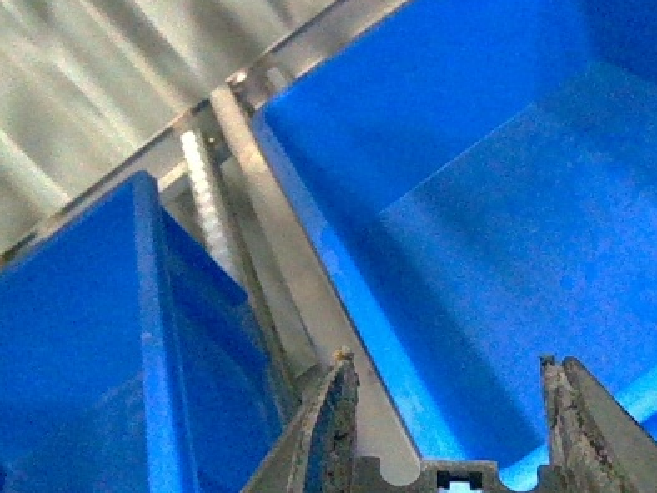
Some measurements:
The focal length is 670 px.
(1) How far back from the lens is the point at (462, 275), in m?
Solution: 0.555
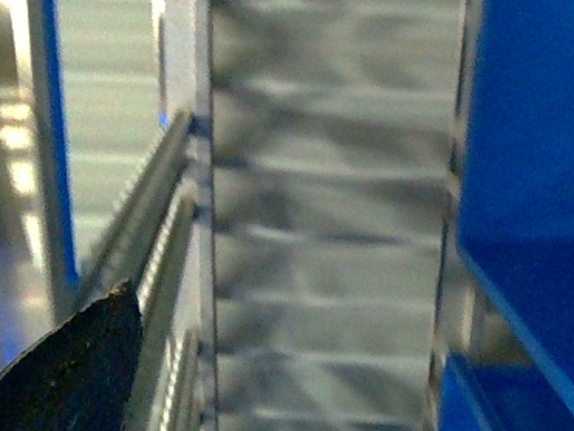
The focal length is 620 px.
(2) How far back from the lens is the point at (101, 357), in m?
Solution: 0.088
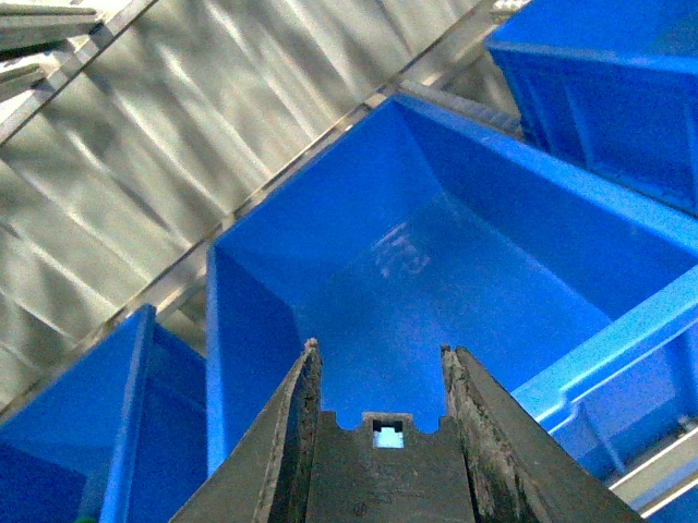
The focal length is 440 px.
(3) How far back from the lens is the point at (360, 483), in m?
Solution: 0.075
